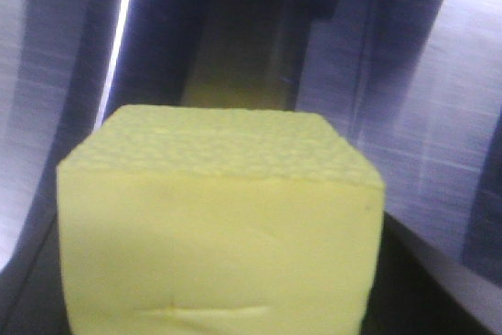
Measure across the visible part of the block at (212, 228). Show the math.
True span ≈ 5.1 cm
Endpoints: (59, 228), (380, 228)
Span in pixels = 380 - 59 = 321 px
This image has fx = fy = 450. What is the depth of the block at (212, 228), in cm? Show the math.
Depth = focal length · true span / span in pixels = 450 · 5.1 / 321 = 7.1 cm
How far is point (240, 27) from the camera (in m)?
0.198
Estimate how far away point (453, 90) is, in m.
0.195
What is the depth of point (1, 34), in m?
0.207
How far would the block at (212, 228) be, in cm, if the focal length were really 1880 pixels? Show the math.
Depth = focal length · true span / span in pixels = 1880 · 5.1 / 321 = 29.9 cm
